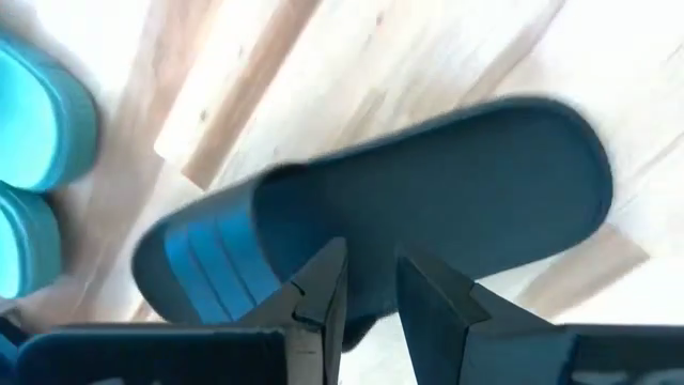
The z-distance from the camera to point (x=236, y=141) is 0.205 m.
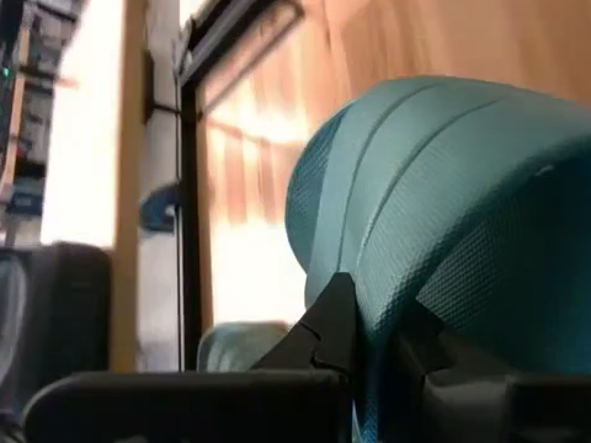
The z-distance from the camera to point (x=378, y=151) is 0.105 m.
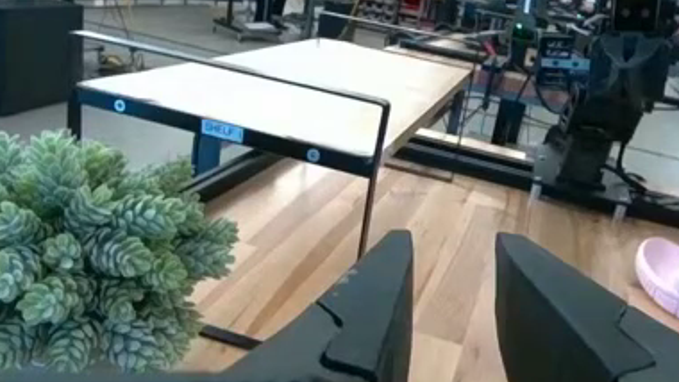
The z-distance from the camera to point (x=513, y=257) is 0.089 m.
